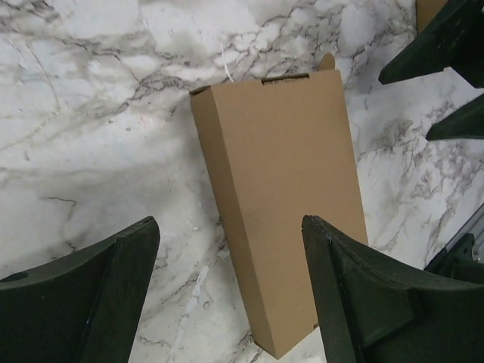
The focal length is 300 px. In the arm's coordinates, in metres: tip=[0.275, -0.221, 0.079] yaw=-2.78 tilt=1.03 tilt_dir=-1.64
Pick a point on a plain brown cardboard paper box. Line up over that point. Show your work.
Plain brown cardboard paper box: at (274, 135)
Going straight down, the gripper lands at: (177, 214)
Error right in the image ≈ 0.058 m
Error up in the image ≈ 0.055 m
Image right, in the arm's axes = (cos(yaw), sin(yaw)) = (cos(-2.78), sin(-2.78)) = (-0.935, -0.354)
Image up, in the arm's axes = (-sin(yaw), cos(yaw)) = (0.354, -0.935)
Move = error right × image right + error up × image up = 0.058 × (-0.935, -0.354) + 0.055 × (0.354, -0.935) = (-0.035, -0.072) m
Target = tip + move = (0.275, -0.221) + (-0.035, -0.072) = (0.240, -0.293) m
Distance to move = √((-0.035)² + (-0.072)²) = 0.080 m
Lined up to begin with (within 0.02 m)? 0.080 ≥ 0.02, so no
